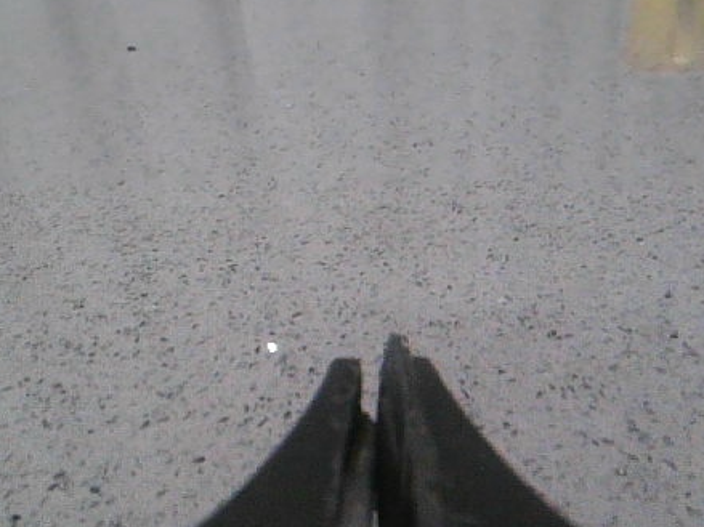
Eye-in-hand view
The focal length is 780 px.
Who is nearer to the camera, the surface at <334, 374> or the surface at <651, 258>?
the surface at <334, 374>
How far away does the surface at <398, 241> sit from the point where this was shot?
~27.7 cm
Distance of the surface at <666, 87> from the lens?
~38.4 cm
